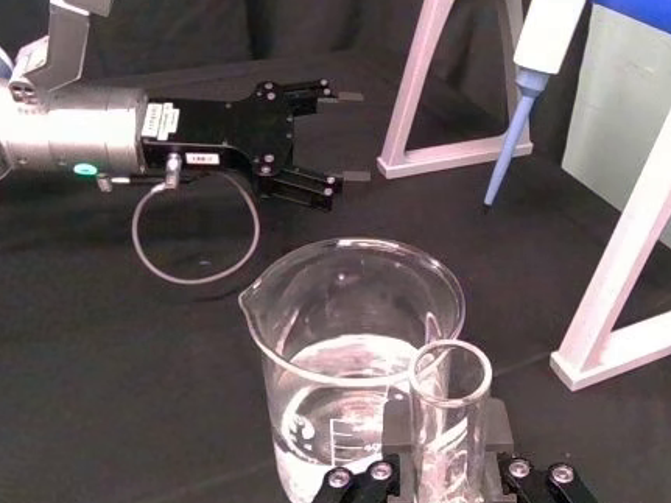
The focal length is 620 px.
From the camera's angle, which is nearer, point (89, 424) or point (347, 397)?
point (347, 397)

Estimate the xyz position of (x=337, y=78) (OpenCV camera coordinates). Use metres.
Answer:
(0.003, -0.221, 0.780)

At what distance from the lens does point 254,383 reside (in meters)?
0.39

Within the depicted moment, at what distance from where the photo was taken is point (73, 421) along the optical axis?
0.37 m

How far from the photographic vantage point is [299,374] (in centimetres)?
24.3

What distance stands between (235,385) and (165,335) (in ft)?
0.22

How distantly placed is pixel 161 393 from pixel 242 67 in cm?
53.5

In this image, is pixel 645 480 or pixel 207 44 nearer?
pixel 645 480

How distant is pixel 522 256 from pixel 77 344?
33.1 centimetres

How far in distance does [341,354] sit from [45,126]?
22.8 cm

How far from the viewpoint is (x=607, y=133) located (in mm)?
883

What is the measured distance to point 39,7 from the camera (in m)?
0.73

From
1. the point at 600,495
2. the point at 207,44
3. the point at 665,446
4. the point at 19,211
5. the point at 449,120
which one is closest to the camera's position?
the point at 600,495

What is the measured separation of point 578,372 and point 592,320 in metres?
0.04

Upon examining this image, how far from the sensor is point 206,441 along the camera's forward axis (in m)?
0.35

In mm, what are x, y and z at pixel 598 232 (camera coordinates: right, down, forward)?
(226, -16, 507)

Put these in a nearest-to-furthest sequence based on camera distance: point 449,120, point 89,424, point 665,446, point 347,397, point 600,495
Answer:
1. point 347,397
2. point 600,495
3. point 665,446
4. point 89,424
5. point 449,120

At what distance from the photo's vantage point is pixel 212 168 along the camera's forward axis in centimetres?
41.9

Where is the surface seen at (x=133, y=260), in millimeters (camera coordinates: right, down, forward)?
(-153, 7, 485)

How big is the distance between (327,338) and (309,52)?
61.1cm

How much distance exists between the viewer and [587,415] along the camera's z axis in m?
0.36

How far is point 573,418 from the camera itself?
358 mm
